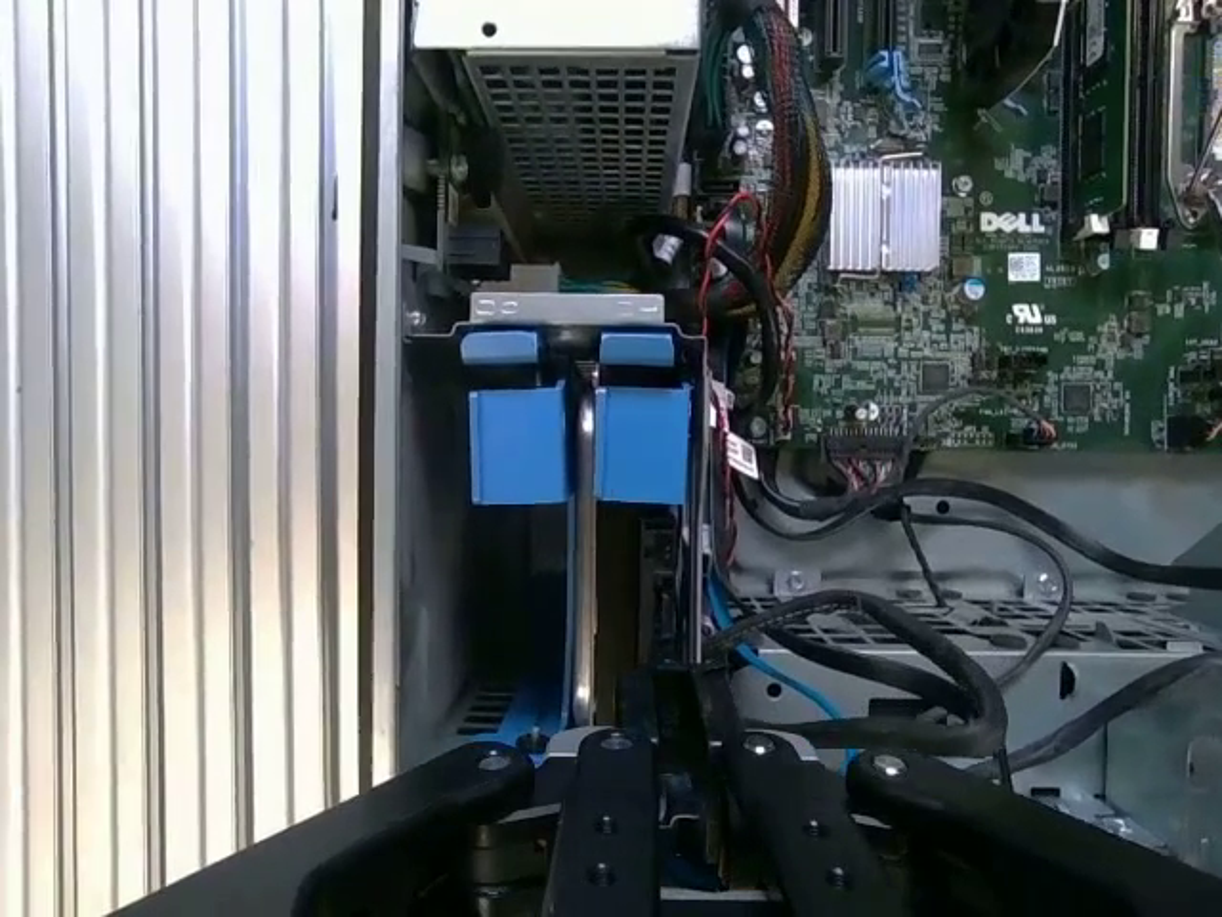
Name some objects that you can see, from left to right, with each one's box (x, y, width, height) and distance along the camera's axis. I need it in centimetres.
1. corrugated metal panel: [0, 0, 367, 917]; 32.8 cm
2. silver heatsink: [414, 0, 289, 235]; 19.0 cm
3. green motherboard: [754, 0, 468, 451]; 30.8 cm
4. silver heatsink: [827, 160, 116, 113]; 30.1 cm

